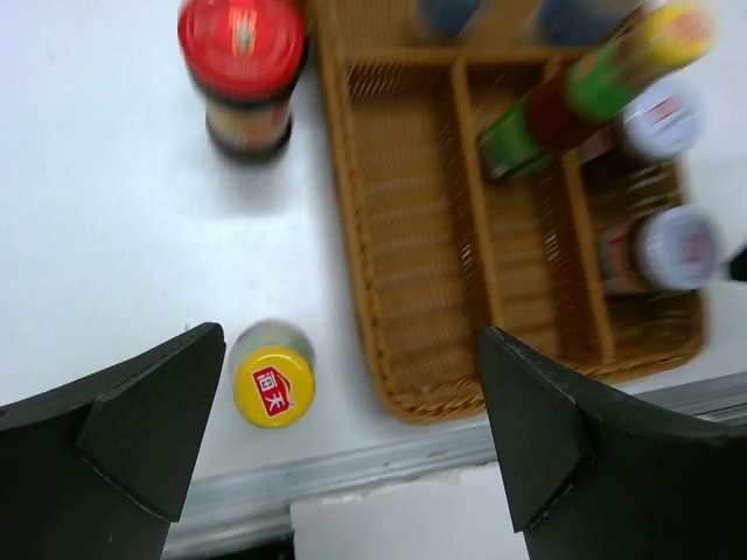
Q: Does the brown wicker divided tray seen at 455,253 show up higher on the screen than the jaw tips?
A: Yes.
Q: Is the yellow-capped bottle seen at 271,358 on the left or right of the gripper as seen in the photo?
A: Left.
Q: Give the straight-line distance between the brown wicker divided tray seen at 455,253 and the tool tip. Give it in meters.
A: 0.266 m.
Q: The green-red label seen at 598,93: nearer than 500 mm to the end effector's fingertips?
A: Yes.
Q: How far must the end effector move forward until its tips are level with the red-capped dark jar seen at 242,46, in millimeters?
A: 170 mm.
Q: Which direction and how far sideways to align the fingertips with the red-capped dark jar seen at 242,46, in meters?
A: Left 0.061 m.
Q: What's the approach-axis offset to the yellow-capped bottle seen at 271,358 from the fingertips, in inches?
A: 0.4 in.
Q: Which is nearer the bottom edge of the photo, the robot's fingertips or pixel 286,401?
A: Pixel 286,401.
